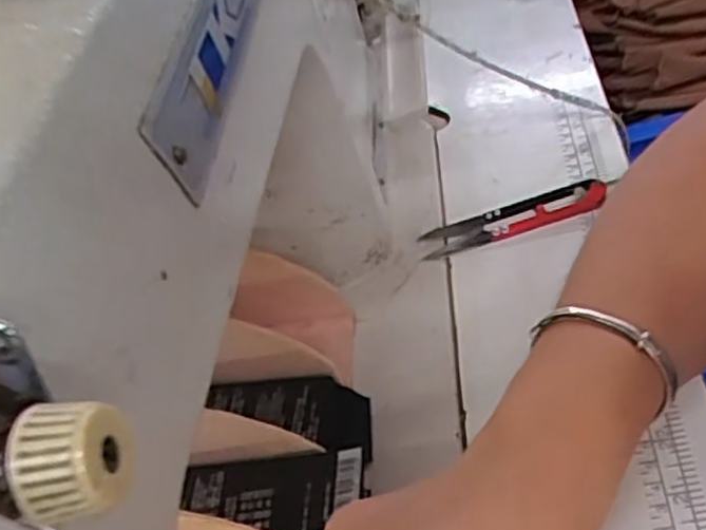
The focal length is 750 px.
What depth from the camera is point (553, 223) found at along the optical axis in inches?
15.92

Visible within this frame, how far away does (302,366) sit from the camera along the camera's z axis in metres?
0.349

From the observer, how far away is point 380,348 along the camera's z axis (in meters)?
0.379

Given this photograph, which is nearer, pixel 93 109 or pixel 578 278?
pixel 93 109

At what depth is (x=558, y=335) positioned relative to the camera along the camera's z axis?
28.9 cm

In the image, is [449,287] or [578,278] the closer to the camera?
[578,278]

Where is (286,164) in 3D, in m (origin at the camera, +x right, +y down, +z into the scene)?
(-0.027, -0.044, 0.351)

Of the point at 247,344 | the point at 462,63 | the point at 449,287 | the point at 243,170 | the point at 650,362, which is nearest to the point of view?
the point at 243,170

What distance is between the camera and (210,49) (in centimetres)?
21.9

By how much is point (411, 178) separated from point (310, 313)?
0.361ft

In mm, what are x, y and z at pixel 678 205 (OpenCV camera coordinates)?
(142, -27, 315)

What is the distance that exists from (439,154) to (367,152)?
0.316 feet

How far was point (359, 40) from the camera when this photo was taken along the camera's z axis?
18.28 inches

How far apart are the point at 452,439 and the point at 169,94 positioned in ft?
0.650

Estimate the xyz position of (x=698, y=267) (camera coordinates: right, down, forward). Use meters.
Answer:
(0.143, 0.000, 0.295)

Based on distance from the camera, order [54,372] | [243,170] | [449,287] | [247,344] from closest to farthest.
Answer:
1. [54,372]
2. [243,170]
3. [247,344]
4. [449,287]

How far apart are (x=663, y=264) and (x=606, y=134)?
173 mm

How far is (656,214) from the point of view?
312 millimetres

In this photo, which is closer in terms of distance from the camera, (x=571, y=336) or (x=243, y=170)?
(x=243, y=170)

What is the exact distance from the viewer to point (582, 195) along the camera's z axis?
0.402 m

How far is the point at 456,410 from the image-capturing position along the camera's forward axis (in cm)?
34.1

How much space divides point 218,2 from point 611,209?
0.610 feet

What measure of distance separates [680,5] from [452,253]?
0.337 meters
